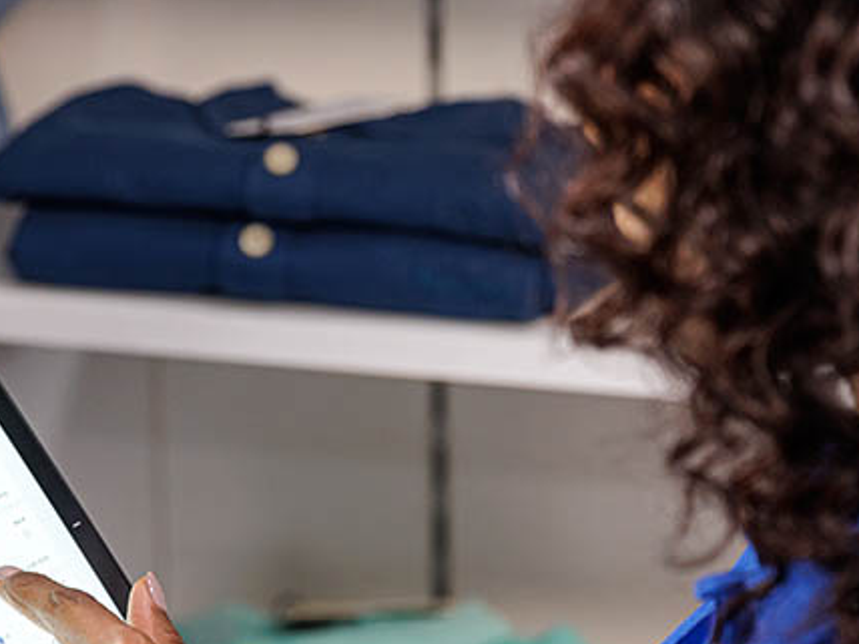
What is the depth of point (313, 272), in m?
1.241
